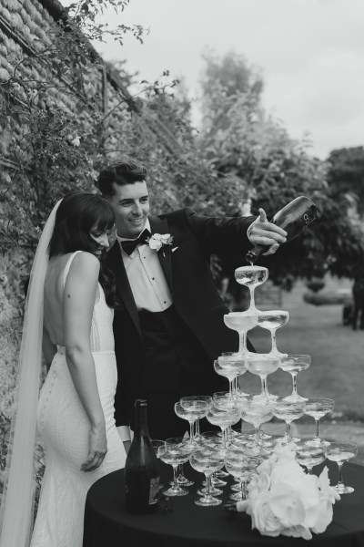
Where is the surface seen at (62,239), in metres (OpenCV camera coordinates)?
(-0.56, -0.16, 2.97)

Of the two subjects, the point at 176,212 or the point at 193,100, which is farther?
the point at 193,100

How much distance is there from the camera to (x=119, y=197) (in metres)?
3.36

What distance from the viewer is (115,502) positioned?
2.27 m

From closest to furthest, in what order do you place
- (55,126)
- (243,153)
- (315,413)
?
(315,413) → (55,126) → (243,153)

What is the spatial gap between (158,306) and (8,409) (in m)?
1.30

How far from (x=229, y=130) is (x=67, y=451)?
9060mm

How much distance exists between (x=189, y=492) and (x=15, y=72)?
2720 mm

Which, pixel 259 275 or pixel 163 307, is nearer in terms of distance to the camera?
pixel 259 275

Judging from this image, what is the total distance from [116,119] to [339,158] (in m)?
38.1

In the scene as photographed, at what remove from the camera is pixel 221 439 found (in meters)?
2.60

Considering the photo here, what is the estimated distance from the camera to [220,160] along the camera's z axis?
1095 centimetres

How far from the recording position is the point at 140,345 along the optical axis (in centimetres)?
328

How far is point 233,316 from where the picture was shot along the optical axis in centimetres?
257

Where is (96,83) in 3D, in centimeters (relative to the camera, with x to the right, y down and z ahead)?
(-82, -183, 616)

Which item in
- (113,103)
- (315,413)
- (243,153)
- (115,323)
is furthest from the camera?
(243,153)

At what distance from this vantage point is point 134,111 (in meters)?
6.98

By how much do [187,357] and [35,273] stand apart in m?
0.89

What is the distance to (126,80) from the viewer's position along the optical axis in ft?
22.7

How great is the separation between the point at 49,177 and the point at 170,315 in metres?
1.54

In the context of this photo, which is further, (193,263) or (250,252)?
(193,263)

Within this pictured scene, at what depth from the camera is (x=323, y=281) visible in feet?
141

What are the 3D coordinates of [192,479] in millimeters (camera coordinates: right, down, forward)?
(42, 826, 2568)
